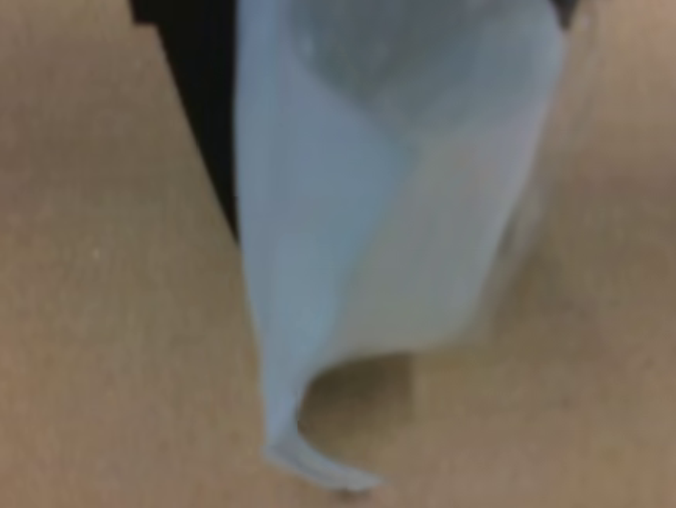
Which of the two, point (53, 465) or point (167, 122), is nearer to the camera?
point (53, 465)

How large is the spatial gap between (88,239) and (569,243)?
0.064 metres

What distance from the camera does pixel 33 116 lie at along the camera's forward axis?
13.3 centimetres

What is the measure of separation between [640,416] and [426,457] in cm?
2.8

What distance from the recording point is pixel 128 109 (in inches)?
5.33

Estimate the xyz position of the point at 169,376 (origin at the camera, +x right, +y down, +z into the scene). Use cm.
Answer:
(-2.1, 1.5, 11.7)

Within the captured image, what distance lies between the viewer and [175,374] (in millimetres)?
118

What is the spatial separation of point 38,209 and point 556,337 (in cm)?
7.0

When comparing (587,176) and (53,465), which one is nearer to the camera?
(53,465)

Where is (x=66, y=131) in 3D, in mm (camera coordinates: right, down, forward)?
(-38, -17, 133)

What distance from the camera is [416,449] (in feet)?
0.380

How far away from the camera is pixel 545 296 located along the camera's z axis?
12.7 centimetres

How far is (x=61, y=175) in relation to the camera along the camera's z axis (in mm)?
129

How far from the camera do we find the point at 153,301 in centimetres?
12.2

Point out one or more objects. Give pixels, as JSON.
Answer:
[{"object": "small white sachet", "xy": [376, 211]}]

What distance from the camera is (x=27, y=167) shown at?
0.129 meters
